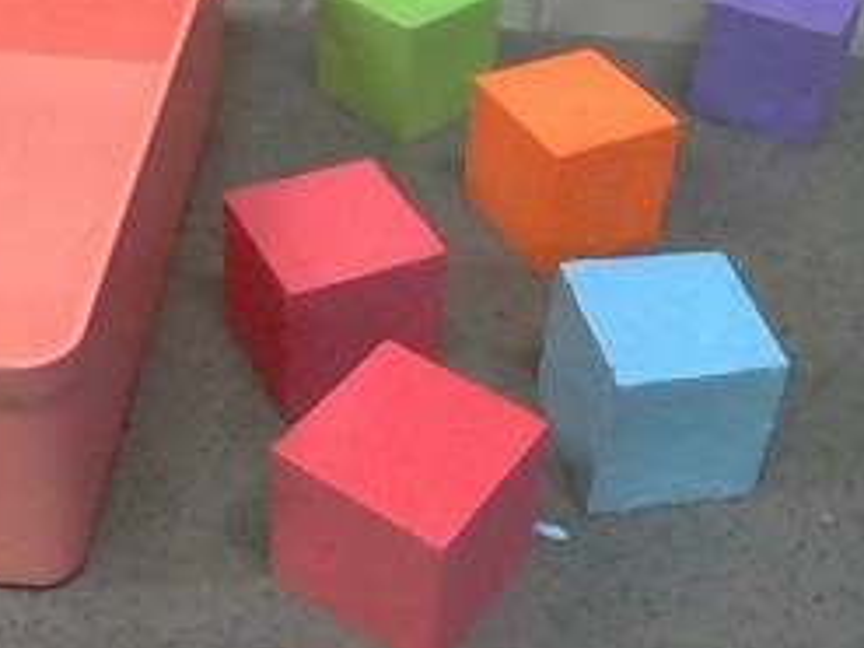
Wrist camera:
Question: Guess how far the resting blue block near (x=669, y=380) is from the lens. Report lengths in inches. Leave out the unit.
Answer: 16.9

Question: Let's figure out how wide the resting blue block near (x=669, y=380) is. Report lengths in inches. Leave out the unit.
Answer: 3.4

